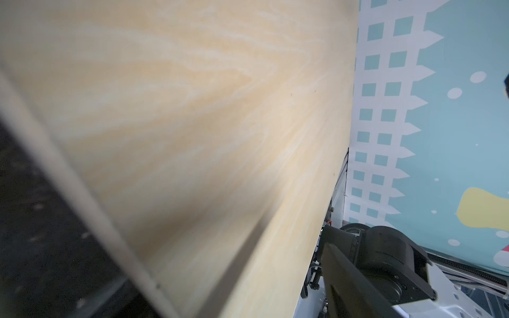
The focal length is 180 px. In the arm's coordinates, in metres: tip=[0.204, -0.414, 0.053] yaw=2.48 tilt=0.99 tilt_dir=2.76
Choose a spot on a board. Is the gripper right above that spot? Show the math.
Board: at (192, 123)
Spot straight below the gripper: (250, 251)
Offset right in the picture ≈ -0.030 m
Offset up in the picture ≈ 0.066 m
Picture right, in the arm's axes = (cos(yaw), sin(yaw)) = (cos(2.48), sin(2.48)) = (-0.789, 0.614)
Picture up, in the arm's axes = (-sin(yaw), cos(yaw)) = (-0.614, -0.789)
Move = offset right × picture right + offset up × picture up = -0.030 × (-0.789, 0.614) + 0.066 × (-0.614, -0.789) = (-0.017, -0.070) m
Goal = tip + move = (0.204, -0.414) + (-0.017, -0.070) = (0.187, -0.484) m
Distance to move = √((-0.017)² + (-0.070)²) = 0.072 m
Lined up (within 0.02 m)? 0.072 ≥ 0.02, so no
